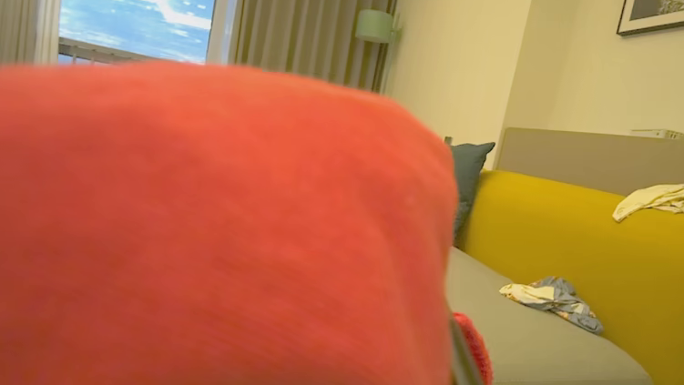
Input: Estimate, in the real 3D scene, the distance from the spot at (443, 104) to the spot at (319, 26). Give it in metres. Just the number.
Output: 1.53
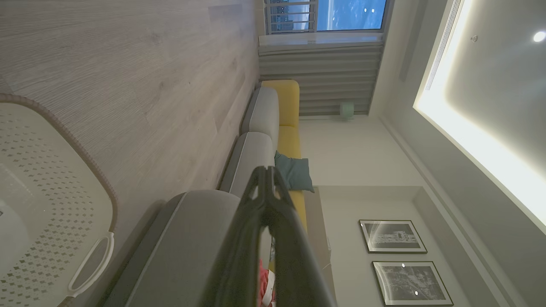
Input: Estimate, in the real 3D scene, the distance from the spot at (361, 101) to the spot at (455, 155). Give it in metres. Just the number.
Output: 1.94
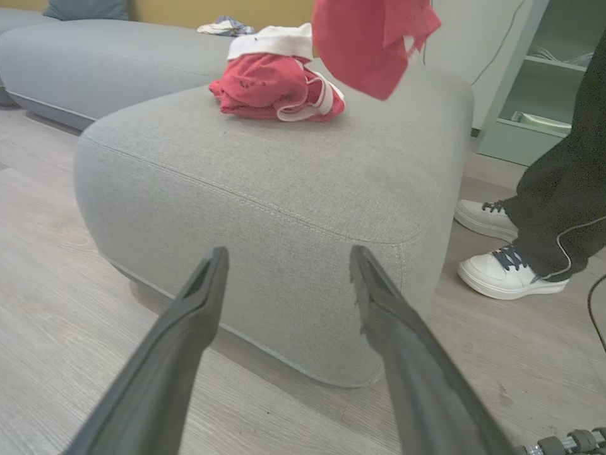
Input: Estimate, in the real 3D scene, the distance from the spot at (209, 312) to the spot at (95, 164). Give it in metres. Just the number.
Output: 0.44
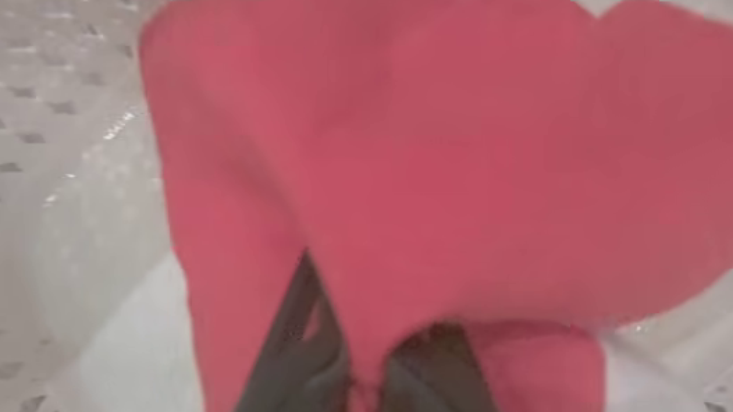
Input: Estimate, in the real 3D scene, the distance from the spot at (107, 6) to the spot at (123, 337). Give it in metres. Just the number.
Output: 0.11
